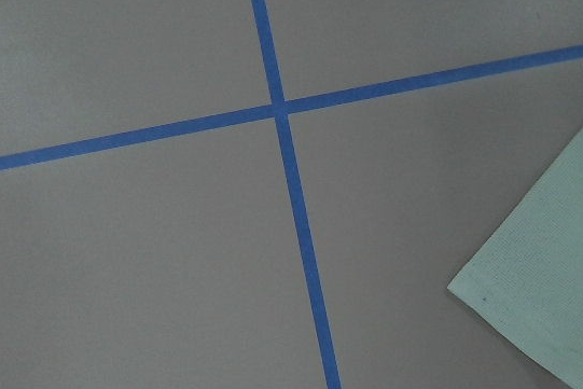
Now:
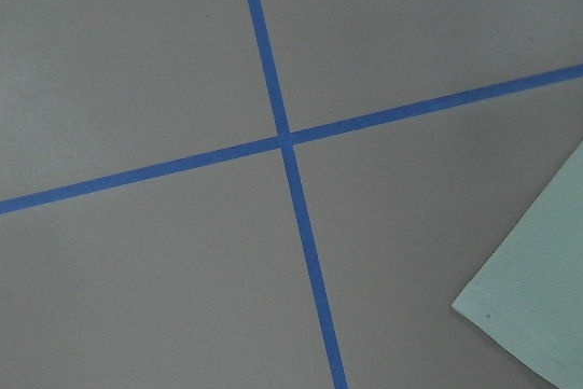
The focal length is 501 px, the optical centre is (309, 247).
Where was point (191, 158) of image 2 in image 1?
[178, 124]
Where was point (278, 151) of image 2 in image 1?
[272, 120]
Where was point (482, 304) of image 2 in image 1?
[478, 287]
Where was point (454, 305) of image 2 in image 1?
[450, 287]
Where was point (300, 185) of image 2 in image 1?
[293, 157]
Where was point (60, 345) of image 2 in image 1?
[32, 319]
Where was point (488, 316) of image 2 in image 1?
[484, 299]
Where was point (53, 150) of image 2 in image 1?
[28, 109]
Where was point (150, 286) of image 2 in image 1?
[131, 258]
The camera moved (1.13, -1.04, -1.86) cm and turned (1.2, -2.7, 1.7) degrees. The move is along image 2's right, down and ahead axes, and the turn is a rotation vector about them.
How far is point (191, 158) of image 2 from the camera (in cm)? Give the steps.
Same point in image 1: (178, 124)
Lens distortion: small
With the camera's turn undone = (178, 124) rotated by (-1.2, 2.7, -1.7) degrees = (200, 140)
Parallax in y = 140 - 158 = -18 px
Pixels from centre = 140 - 247 = -107 px
Depth = (focal length × move down - pixels from centre × move ahead) / parallax = (501 × (-1.04) - (-107) × (-1.86)) / (-18) = (-521.04 - 199.02) / (-18) = -720.06 / (-18) = 40.0 cm
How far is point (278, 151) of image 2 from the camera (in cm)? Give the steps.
Same point in image 1: (272, 120)
Lens distortion: small
With the camera's turn undone = (272, 120) rotated by (-1.2, 2.7, -1.7) degrees = (292, 132)
Parallax in y = 132 - 151 = -19 px
Pixels from centre = 132 - 247 = -115 px
Depth = (focal length × move down - pixels from centre × move ahead) / parallax = (501 × (-1.04) - (-115) × (-1.86)) / (-19) = (-521.04 - 213.9) / (-19) = -734.94 / (-19) = 38.7 cm
